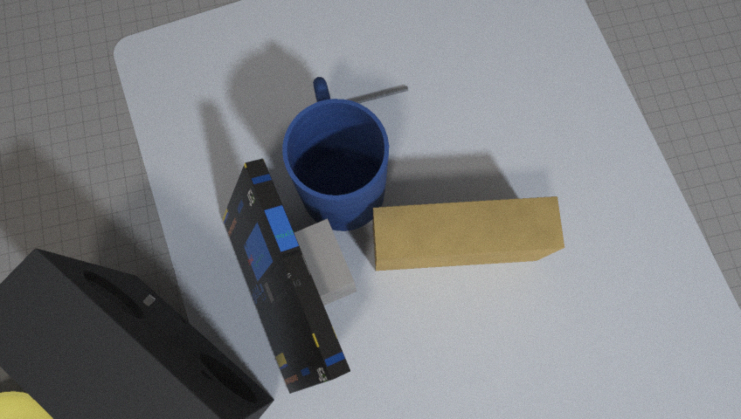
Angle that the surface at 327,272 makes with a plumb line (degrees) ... 90°
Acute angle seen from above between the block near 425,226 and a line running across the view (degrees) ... 4°
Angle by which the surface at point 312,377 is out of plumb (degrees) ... 23°
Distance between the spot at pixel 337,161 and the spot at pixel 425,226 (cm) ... 12 cm
